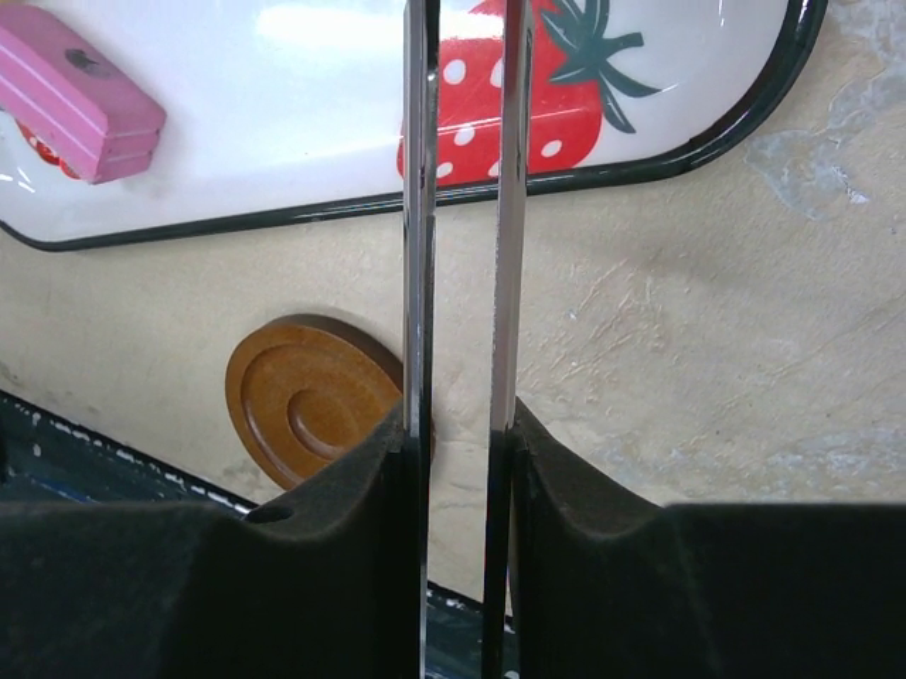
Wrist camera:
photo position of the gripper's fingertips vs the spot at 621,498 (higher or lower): higher
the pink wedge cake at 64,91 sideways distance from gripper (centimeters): left 14.6
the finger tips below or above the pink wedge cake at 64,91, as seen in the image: below
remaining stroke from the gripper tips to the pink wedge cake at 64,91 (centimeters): 12.0
